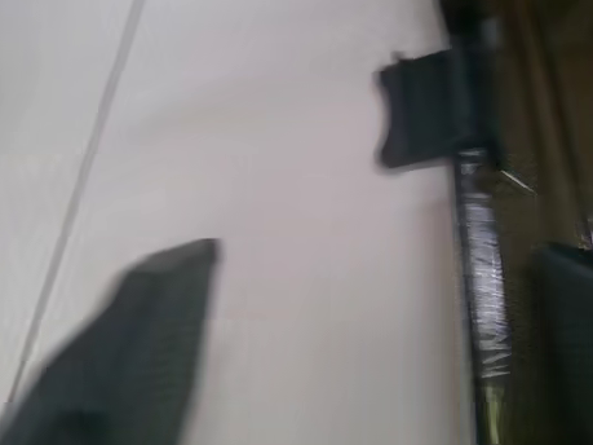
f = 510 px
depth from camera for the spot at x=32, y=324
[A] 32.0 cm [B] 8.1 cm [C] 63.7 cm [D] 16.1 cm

D

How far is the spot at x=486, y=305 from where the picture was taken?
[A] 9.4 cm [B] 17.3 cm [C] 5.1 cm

A

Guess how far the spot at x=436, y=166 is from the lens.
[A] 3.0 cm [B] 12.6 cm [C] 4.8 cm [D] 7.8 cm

B

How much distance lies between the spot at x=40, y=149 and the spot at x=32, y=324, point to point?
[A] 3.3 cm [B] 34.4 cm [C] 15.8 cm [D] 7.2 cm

D

